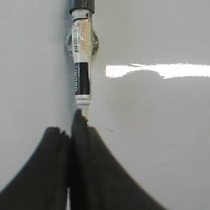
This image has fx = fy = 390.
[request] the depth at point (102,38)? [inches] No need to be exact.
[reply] Depth: 14 inches.
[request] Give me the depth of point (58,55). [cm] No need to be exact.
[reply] It's 36 centimeters away.
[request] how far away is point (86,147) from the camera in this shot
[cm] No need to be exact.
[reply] I'd say 11 centimeters.
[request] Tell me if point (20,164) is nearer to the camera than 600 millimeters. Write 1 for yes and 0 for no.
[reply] 1
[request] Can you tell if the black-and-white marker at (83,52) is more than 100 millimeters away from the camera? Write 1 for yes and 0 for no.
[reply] 1
